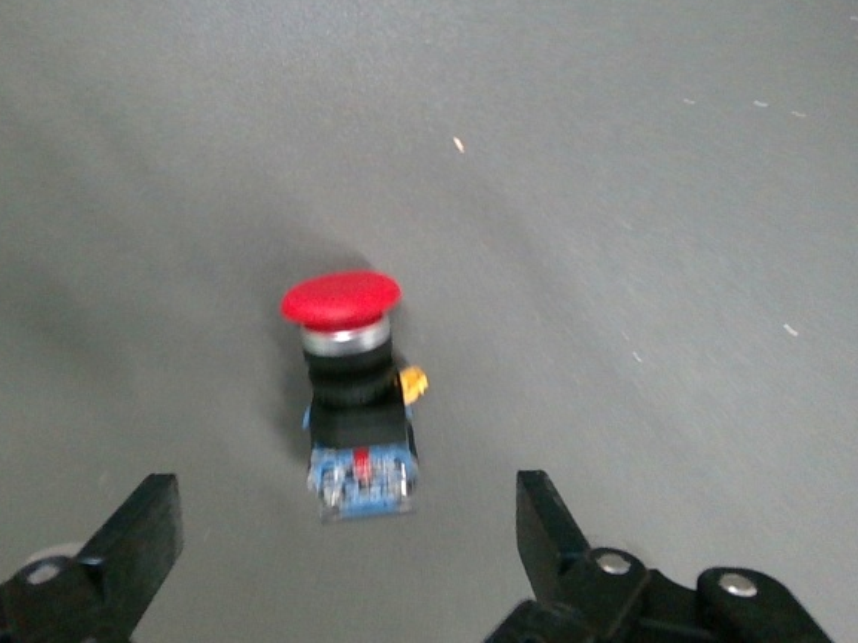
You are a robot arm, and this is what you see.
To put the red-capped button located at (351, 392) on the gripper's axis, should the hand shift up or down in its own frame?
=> up
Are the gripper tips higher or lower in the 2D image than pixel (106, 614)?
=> higher
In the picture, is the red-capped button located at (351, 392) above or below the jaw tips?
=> above
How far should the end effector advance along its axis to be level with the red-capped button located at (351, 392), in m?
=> 0.023
